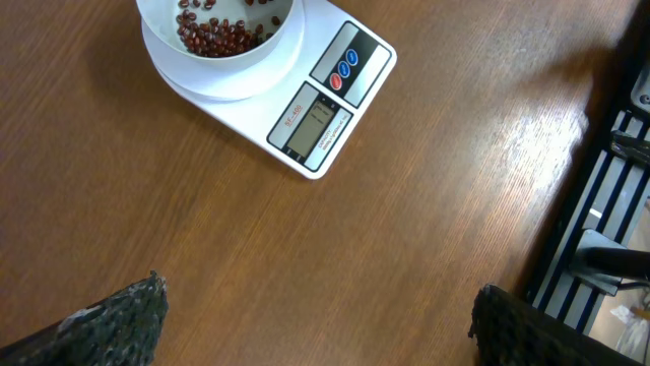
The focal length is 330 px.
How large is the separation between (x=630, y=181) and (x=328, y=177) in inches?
11.73

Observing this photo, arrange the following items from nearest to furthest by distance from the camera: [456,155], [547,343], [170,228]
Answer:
[547,343] < [170,228] < [456,155]

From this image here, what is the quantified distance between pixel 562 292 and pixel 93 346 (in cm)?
36.7

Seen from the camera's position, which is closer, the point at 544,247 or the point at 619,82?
the point at 544,247

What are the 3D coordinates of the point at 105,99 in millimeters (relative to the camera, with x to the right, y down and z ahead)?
(-214, -82, 318)

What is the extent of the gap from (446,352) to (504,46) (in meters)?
0.317

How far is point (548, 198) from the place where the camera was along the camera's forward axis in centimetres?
33.4

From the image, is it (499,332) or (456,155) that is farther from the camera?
(456,155)

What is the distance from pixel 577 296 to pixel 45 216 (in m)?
0.504

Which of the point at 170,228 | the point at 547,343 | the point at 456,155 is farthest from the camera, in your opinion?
the point at 456,155

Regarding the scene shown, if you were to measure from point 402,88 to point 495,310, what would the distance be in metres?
0.281

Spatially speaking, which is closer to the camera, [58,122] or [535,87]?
[58,122]

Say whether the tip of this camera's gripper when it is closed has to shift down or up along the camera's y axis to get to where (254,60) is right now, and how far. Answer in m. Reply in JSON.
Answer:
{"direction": "up", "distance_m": 0.134}

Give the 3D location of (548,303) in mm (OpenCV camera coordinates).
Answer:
(209, 112, 305)

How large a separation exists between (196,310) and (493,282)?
0.285 m

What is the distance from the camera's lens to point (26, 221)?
0.992ft

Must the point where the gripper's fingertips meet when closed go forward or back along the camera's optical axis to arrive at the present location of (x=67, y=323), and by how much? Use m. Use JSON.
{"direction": "back", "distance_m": 0.030}

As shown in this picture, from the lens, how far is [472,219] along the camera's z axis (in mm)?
327

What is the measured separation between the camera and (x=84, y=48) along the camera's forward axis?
32.2 cm

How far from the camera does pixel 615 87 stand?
1.148 ft

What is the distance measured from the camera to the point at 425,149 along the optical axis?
0.331m

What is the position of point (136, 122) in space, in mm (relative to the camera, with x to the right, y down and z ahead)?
(-183, -59, 317)

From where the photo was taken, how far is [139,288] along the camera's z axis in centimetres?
8.3

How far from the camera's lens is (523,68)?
346mm

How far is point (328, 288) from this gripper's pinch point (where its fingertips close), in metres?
0.226

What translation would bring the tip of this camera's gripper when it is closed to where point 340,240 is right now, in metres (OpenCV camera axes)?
(0.016, 0.021, 0.222)

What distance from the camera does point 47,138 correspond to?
12.24 inches
